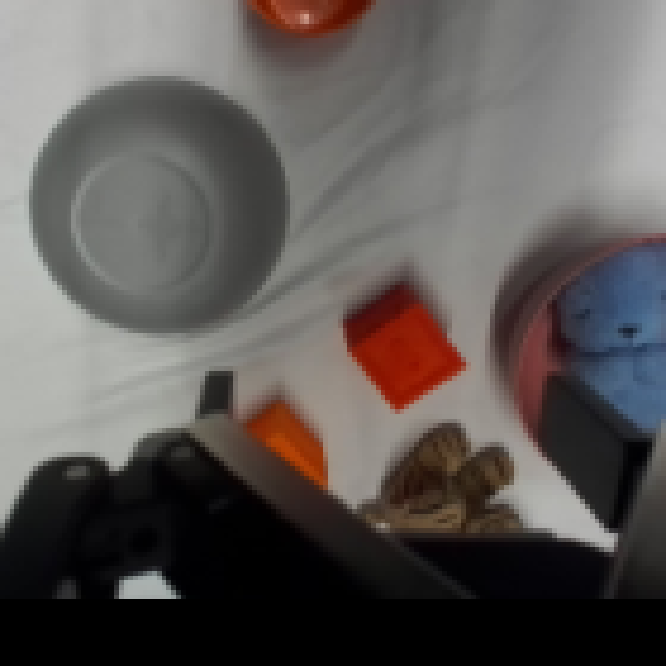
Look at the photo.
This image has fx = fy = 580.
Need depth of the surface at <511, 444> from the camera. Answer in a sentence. It's roughly 47.3 centimetres from the lens.
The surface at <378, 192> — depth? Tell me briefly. Roughly 40.3 centimetres.
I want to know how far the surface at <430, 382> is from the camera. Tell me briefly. Around 39.5 centimetres.
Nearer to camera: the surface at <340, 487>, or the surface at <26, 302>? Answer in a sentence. The surface at <26, 302> is closer to the camera.
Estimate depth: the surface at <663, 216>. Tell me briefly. 43.0 centimetres or so.
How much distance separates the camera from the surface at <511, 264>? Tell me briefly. Somewhere near 42.9 centimetres.
